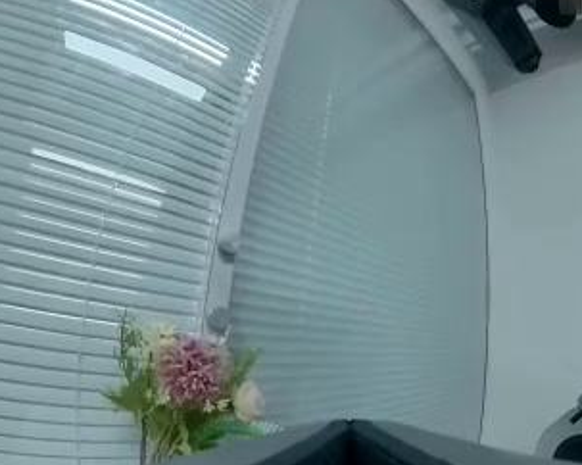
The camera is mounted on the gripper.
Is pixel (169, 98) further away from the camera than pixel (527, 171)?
Nope.
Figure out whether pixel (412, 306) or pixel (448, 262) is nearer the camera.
Pixel (412, 306).
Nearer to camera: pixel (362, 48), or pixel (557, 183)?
Pixel (362, 48).
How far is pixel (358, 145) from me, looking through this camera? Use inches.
Around 26.9 inches.
